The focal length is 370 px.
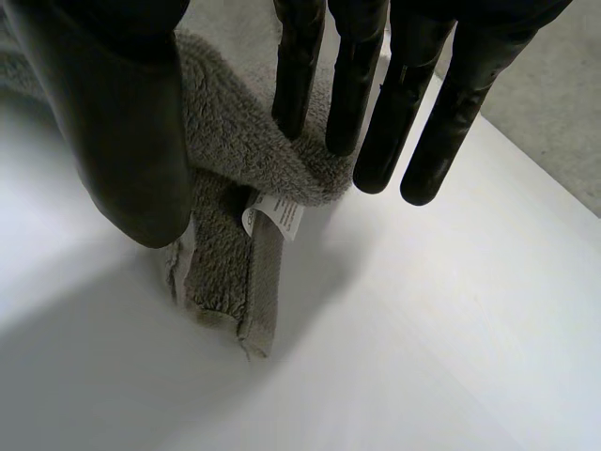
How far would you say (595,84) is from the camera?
0.531 m

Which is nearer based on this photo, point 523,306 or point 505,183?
point 523,306

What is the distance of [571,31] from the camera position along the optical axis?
1.720 ft

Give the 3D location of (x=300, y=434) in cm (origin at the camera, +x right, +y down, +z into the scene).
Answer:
(0.2, 8.5, 14.7)

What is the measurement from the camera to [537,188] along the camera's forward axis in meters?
0.520

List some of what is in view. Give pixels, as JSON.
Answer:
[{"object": "bunched towel", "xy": [236, 141]}]

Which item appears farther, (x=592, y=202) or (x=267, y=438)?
(x=592, y=202)

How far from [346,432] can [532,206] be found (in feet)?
1.379

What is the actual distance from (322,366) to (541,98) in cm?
60.5

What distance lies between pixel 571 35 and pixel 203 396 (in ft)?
2.189

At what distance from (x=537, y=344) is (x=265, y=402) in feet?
0.705

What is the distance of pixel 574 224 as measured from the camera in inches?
19.68

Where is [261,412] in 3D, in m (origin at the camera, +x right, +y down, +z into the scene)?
(-0.014, 0.075, 0.145)

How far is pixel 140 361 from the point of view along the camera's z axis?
0.459 ft

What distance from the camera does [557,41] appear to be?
53.6 cm

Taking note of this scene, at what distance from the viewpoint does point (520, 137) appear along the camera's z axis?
0.607 m

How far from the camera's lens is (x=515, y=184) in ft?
1.559

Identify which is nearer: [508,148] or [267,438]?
[267,438]
